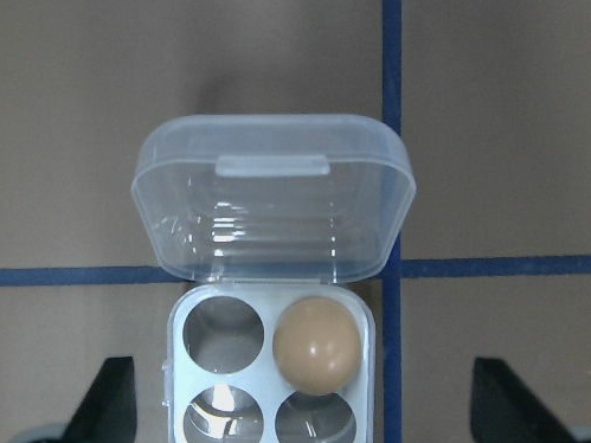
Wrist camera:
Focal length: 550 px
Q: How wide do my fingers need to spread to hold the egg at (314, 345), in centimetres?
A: approximately 4.0 cm
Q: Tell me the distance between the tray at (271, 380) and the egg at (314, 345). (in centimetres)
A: approximately 4.3 cm
